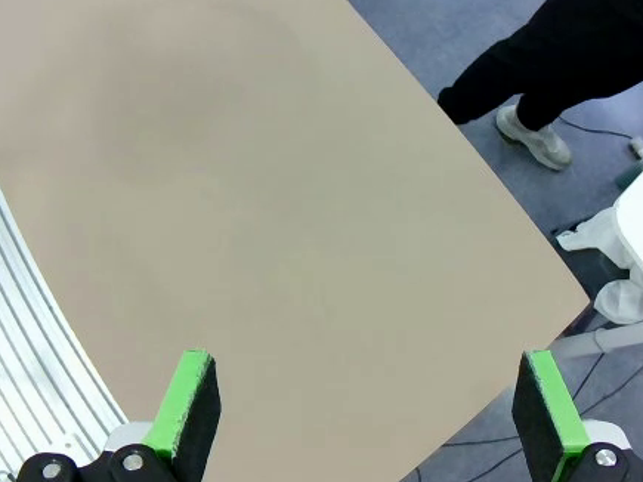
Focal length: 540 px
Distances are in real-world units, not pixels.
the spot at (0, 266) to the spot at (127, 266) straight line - 29.4 cm
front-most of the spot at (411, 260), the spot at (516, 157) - the spot at (411, 260)
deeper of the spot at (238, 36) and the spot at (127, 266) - the spot at (238, 36)
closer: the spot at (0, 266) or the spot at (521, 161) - the spot at (0, 266)
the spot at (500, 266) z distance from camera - 70.9 cm
